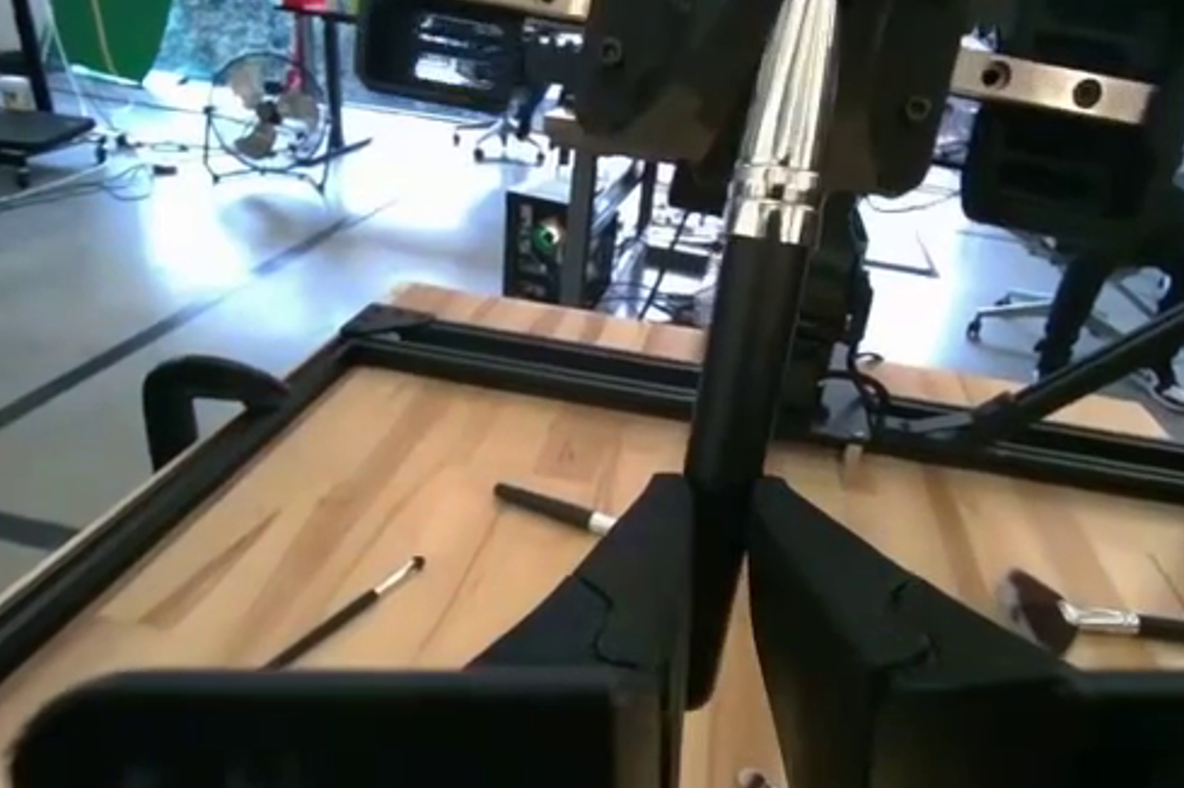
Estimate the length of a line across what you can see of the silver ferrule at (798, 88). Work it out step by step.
Actual span: about 1.1 cm
Edges: (756, 83), (833, 93)
Apparent span = sqrt((833 - 756)^2 + (93 - 83)^2) = 78 px
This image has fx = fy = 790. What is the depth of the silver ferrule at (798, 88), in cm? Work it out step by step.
Distance = focal length * actual span / apparent span = 790 * 1.1 / 78 = 11.1 cm
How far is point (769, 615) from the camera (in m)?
0.090
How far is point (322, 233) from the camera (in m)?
3.292
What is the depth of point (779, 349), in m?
0.107
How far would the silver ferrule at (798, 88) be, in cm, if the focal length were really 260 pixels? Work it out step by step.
Distance = focal length * actual span / apparent span = 260 * 1.1 / 78 = 3.7 cm
